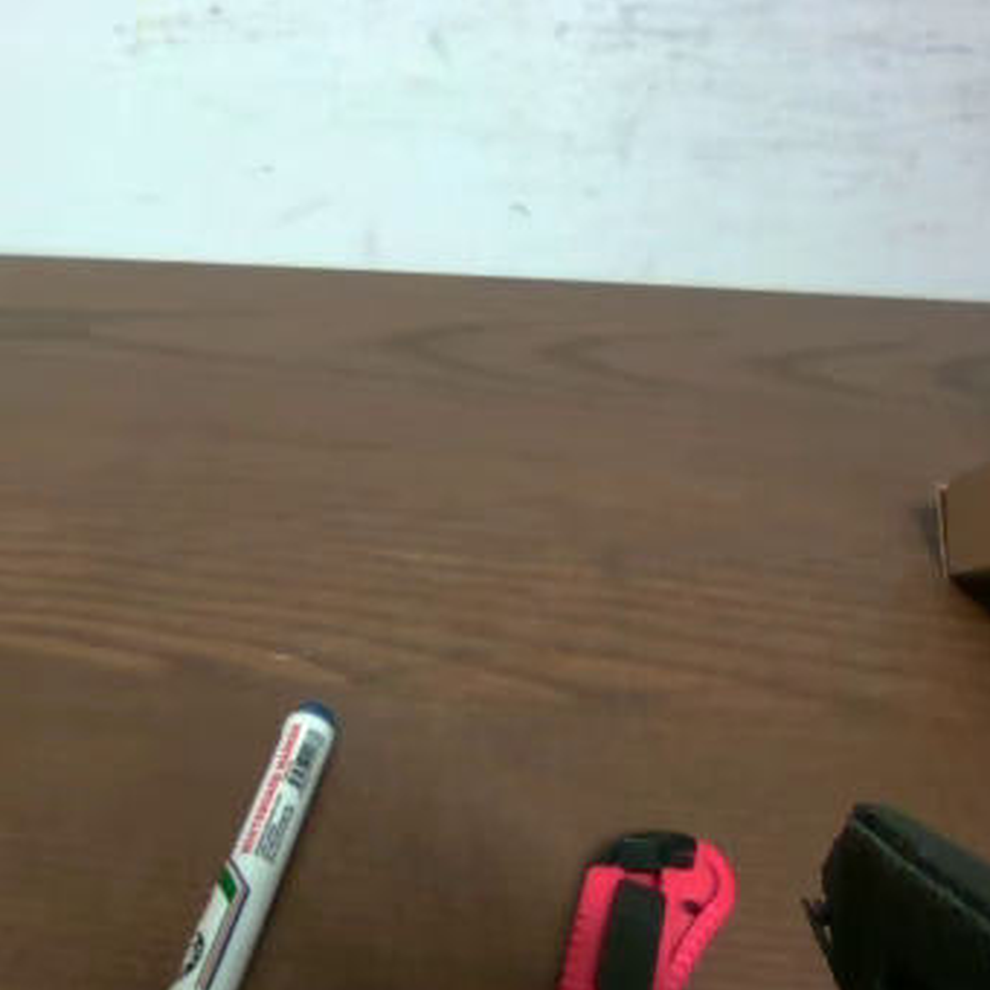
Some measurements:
Is the robot's gripper left of the white marker at 248,881 in this frame? True or false?
Answer: False.
To reach the white marker at 248,881, does the red utility knife at 654,886 need to go left or right, judging by the image?
Answer: Left.
If the gripper moves 20 cm forward, will its fingertips undershoot the red utility knife at 654,886? True or false?
Answer: False.
Should the gripper be moved down or up in the picture so that it moves toward the red utility knife at 654,886?
Answer: Down.
